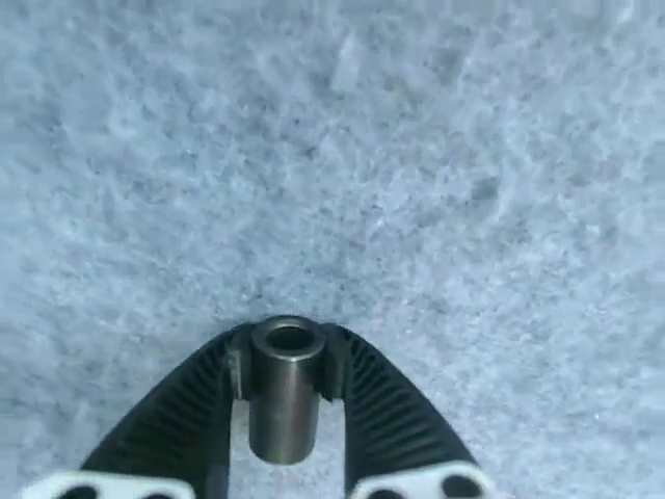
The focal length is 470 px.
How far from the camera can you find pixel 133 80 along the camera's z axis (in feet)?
0.32

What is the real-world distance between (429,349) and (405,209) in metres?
0.04

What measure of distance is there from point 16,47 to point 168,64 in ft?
0.10

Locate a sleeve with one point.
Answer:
[283,417]

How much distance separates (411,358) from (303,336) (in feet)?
0.10

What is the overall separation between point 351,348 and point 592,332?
62 mm

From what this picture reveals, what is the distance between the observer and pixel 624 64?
0.09 meters

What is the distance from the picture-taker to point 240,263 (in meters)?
0.12

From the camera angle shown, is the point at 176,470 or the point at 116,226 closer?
the point at 176,470

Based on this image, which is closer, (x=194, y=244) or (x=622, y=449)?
(x=194, y=244)

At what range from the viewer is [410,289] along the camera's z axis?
11.7 cm

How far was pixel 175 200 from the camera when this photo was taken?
10.8 cm

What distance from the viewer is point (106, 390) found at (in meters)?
0.13

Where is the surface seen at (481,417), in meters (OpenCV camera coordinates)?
(0.040, 0.048, 0.134)

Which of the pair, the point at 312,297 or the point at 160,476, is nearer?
the point at 160,476

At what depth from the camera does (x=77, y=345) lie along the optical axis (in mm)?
127

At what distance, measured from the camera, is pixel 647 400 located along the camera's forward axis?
13.0 centimetres

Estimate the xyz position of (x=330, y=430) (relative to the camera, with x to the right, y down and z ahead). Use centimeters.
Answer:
(-0.3, 5.3, 13.8)
